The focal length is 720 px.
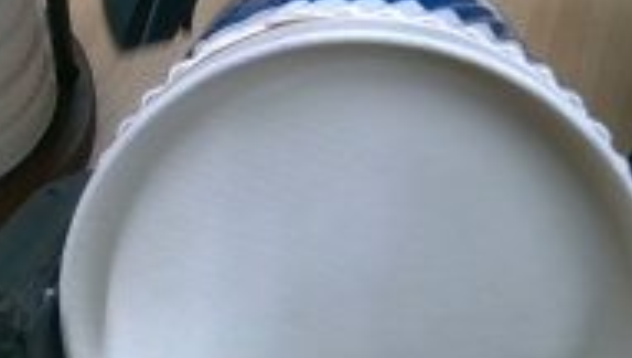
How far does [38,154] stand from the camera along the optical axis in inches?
8.68

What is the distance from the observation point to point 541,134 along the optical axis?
2.79 inches

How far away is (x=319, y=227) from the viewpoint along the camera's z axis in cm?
7.4

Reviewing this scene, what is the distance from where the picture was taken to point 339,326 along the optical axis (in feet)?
0.250

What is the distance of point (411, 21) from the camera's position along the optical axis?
0.069m

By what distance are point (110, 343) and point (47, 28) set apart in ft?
0.527

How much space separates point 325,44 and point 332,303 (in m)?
0.027

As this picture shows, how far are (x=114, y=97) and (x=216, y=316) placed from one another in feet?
0.625

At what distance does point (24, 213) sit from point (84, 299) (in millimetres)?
18

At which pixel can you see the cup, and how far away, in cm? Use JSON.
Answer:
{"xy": [372, 290], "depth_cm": 7.5}

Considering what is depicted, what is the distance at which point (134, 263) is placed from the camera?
7.5 cm

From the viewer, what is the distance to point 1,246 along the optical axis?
78mm

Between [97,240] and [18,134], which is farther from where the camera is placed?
[18,134]

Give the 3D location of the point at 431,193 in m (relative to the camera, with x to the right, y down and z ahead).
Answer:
(0.012, 0.001, 0.073)

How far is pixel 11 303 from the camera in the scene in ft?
0.223

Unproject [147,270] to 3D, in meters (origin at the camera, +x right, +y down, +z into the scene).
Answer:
(-0.018, 0.010, 0.075)
